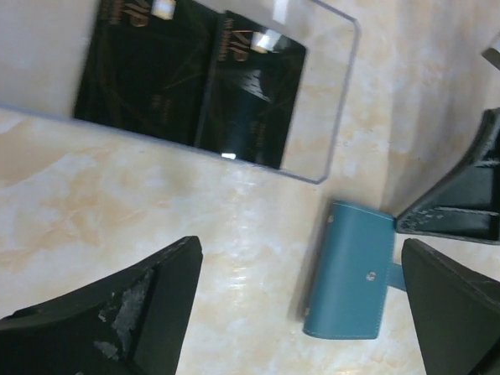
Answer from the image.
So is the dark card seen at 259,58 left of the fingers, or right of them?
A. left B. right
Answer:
A
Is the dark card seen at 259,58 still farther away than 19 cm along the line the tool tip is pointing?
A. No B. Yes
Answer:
A
